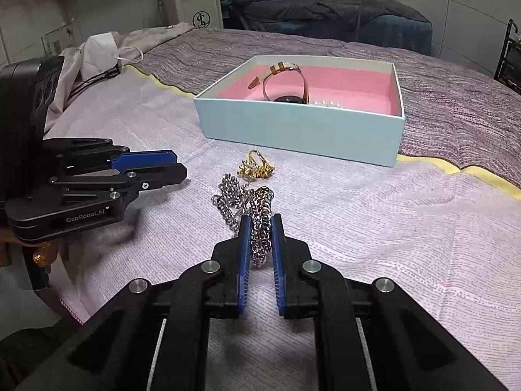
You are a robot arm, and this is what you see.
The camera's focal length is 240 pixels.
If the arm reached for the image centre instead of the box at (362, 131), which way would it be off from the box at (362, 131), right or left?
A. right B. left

B

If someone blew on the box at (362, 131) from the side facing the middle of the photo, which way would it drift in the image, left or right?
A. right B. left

A

